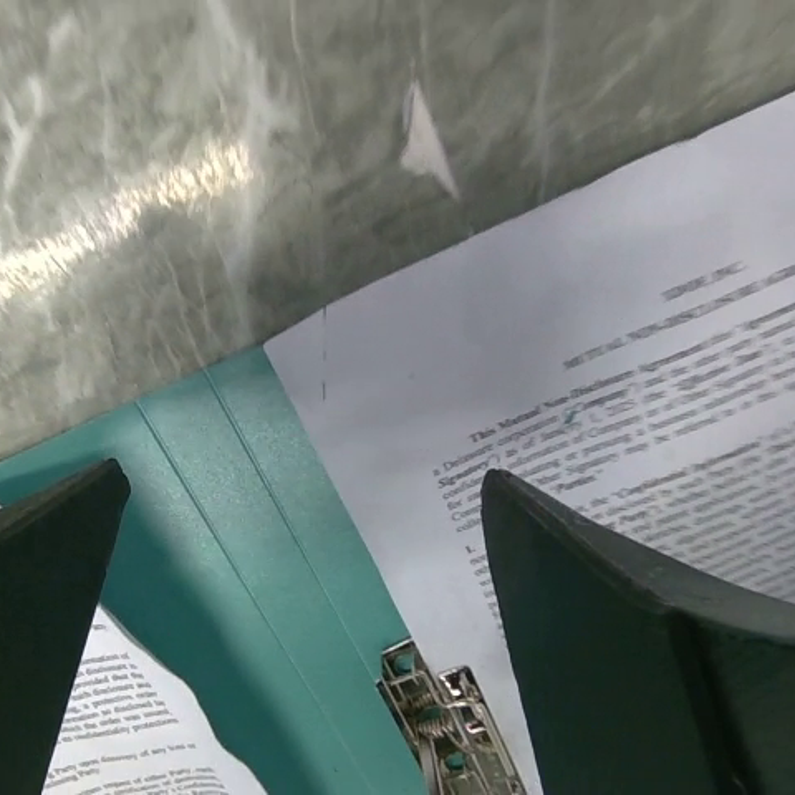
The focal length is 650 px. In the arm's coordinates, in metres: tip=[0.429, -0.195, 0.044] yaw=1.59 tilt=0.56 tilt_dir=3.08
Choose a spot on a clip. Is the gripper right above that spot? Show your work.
Clip: at (451, 737)
Going straight down, the gripper lands at: (298, 433)
Error right in the image ≈ 0.051 m
Error up in the image ≈ -0.111 m
Image right, in the arm's axes = (cos(yaw), sin(yaw)) = (cos(1.59), sin(1.59)) = (-0.019, 1.000)
Image up, in the arm's axes = (-sin(yaw), cos(yaw)) = (-1.000, -0.019)
Move = error right * image right + error up * image up = 0.051 * (-0.019, 1.000) + (-0.111) * (-1.000, -0.019) = (0.110, 0.053) m
Target = tip + move = (0.429, -0.195) + (0.110, 0.053) = (0.539, -0.142) m
Distance to move = sqrt(0.110^2 + 0.053^2) = 0.122 m
Lined up (within 0.02 m)? 0.122 >= 0.02, so no
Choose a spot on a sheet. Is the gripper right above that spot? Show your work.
Sheet: at (625, 380)
Going straight down, the gripper lands at: (298, 433)
Error right in the image ≈ 0.086 m
Error up in the image ≈ 0.016 m
Image right, in the arm's axes = (cos(yaw), sin(yaw)) = (cos(1.59), sin(1.59)) = (-0.019, 1.000)
Image up, in the arm's axes = (-sin(yaw), cos(yaw)) = (-1.000, -0.019)
Move = error right * image right + error up * image up = 0.086 * (-0.019, 1.000) + 0.016 * (-1.000, -0.019) = (-0.018, 0.086) m
Target = tip + move = (0.429, -0.195) + (-0.018, 0.086) = (0.411, -0.109) m
Distance to move = sqrt((-0.018)^2 + 0.086^2) = 0.088 m
Lined up (within 0.02 m)? 0.088 >= 0.02, so no
